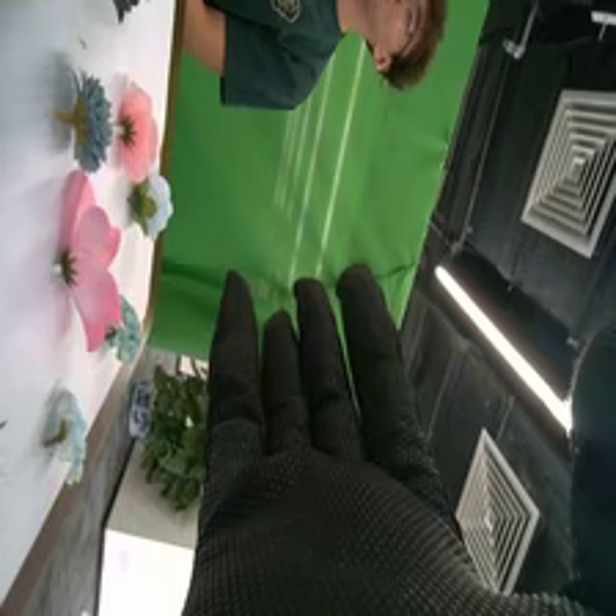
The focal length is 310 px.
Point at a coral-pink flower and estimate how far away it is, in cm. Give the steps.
Position in the image: (89, 246)
Edges: (59, 261), (111, 261)
Apparent span = 111 - 59 = 52 px
Physical span ≈ 3.8 cm
Distance = focal length × physical span / apparent span = 310 × 3.8 / 52 = 22.7 cm
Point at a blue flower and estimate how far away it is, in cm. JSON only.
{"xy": [67, 427], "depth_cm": 23.7}
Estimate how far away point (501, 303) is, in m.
2.44
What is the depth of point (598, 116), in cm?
179.4
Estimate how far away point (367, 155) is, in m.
1.51
